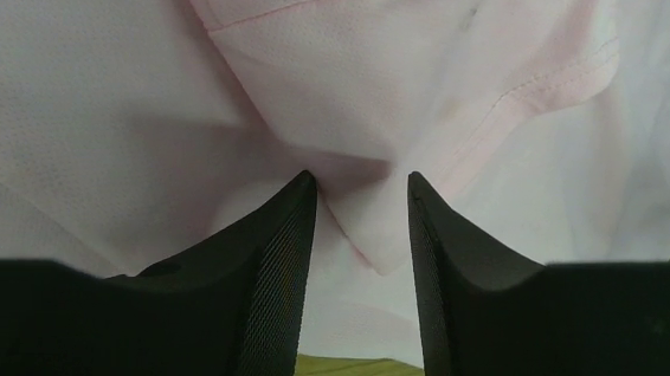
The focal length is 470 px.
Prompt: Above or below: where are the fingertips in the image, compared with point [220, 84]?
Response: Below.

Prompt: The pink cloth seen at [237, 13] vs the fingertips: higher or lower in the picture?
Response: Higher.

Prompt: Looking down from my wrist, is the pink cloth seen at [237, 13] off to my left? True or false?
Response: True.

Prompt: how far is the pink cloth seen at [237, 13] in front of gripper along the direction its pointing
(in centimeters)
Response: Roughly 1.9 centimeters.

